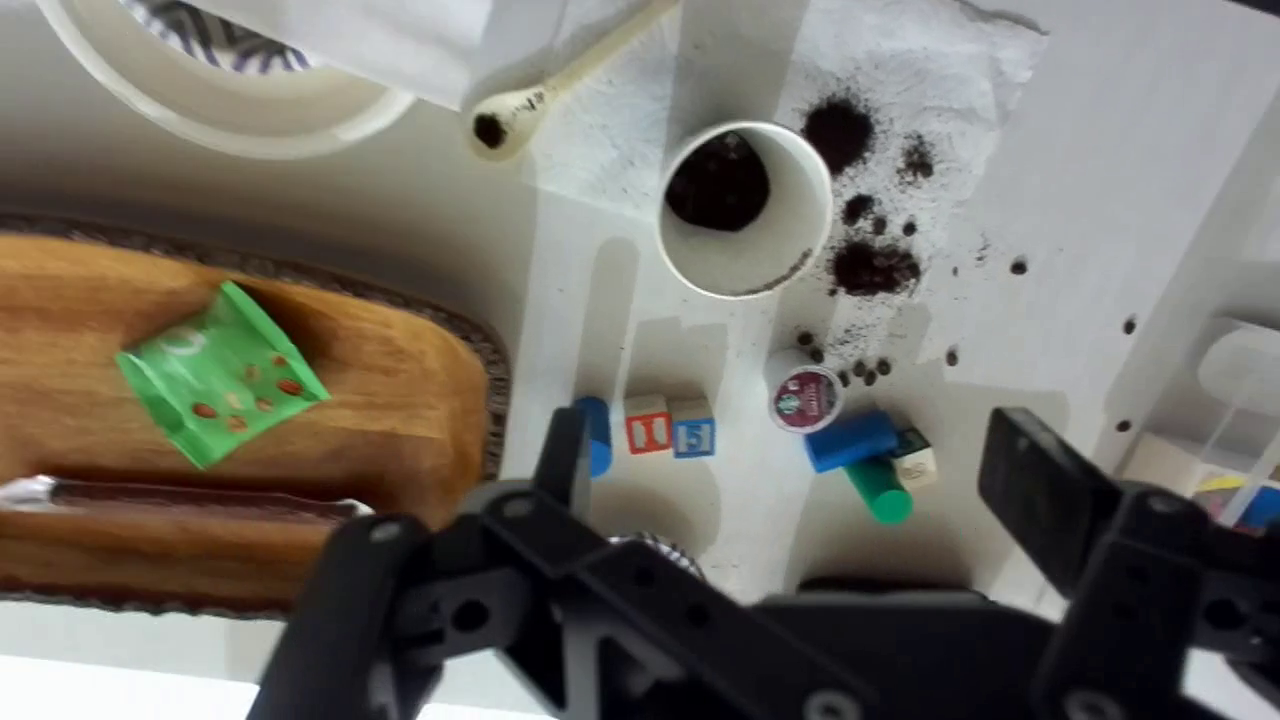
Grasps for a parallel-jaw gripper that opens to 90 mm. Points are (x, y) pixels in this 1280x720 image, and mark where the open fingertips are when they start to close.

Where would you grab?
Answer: [[657, 461], [680, 375]]

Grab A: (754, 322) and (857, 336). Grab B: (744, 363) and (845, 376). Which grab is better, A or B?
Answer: B

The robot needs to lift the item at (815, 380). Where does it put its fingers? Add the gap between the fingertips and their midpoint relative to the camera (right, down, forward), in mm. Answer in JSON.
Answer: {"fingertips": [[748, 407], [838, 353]], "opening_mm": 70, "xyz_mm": [102, 12, 504]}

